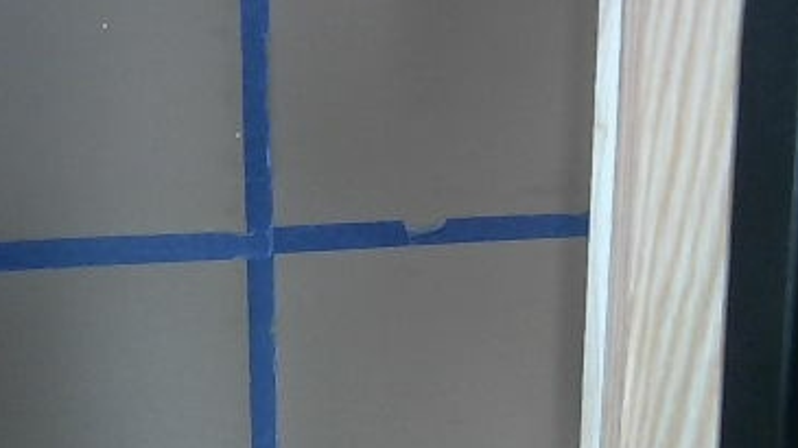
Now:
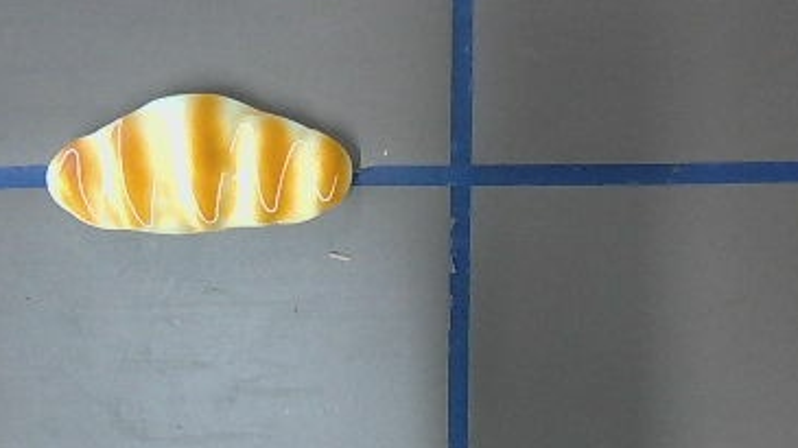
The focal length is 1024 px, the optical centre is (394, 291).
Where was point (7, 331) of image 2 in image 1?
out of view
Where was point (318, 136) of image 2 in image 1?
out of view
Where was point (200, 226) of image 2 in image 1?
out of view
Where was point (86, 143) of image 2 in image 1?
out of view
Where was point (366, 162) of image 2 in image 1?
out of view
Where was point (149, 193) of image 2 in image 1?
out of view
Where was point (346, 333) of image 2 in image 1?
out of view
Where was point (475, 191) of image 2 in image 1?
out of view
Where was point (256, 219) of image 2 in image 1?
out of view
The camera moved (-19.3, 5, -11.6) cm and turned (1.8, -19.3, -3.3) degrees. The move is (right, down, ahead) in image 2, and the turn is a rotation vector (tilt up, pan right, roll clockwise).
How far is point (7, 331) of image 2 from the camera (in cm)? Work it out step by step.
Match in image 1: out of view, so can't triangulate
Depth ~ 49.1 cm
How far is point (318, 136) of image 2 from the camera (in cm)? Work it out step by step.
Match in image 1: out of view, so can't triangulate
Depth ~ 45.9 cm
